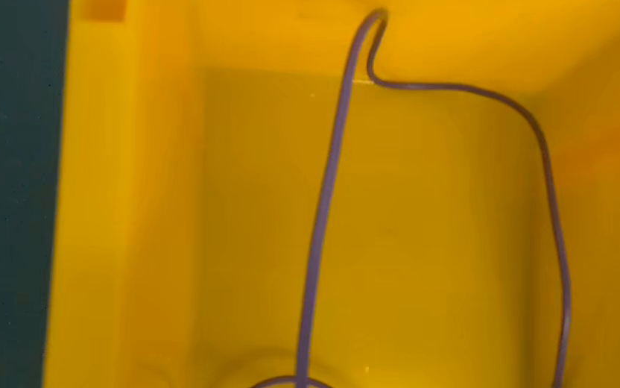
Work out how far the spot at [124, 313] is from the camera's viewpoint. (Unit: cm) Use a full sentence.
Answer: From where the picture was taken, the spot at [124, 313] is about 6.6 cm away.
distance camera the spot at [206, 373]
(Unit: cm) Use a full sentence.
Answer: Relative to the camera, the spot at [206, 373] sits at a depth of 13.3 cm.
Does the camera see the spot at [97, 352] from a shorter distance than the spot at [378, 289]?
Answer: yep
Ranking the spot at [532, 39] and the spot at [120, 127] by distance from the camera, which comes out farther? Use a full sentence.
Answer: Between the spot at [532, 39] and the spot at [120, 127], the one lying at greater depth is the spot at [532, 39].
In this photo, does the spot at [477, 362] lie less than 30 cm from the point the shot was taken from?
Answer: yep
